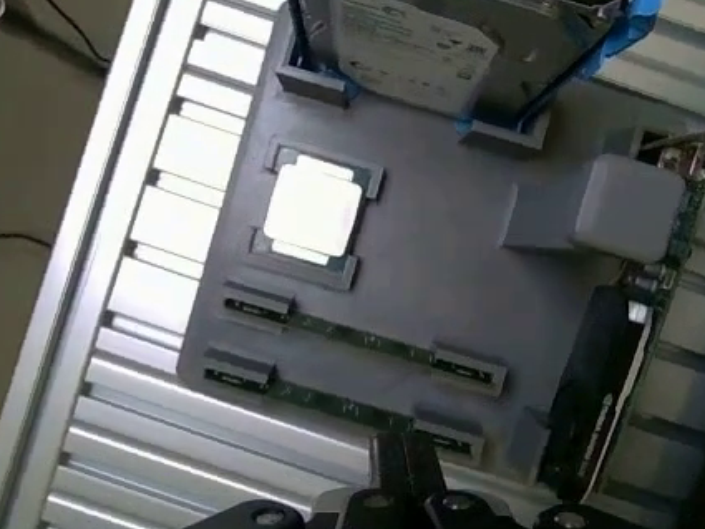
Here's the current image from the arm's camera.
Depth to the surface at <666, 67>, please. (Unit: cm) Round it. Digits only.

34

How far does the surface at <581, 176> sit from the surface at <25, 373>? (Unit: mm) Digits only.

296

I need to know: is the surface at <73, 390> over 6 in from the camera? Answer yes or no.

Yes

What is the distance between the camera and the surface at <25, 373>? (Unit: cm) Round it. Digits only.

35

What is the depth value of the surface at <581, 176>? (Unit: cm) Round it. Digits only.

21

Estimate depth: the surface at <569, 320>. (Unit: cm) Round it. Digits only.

33

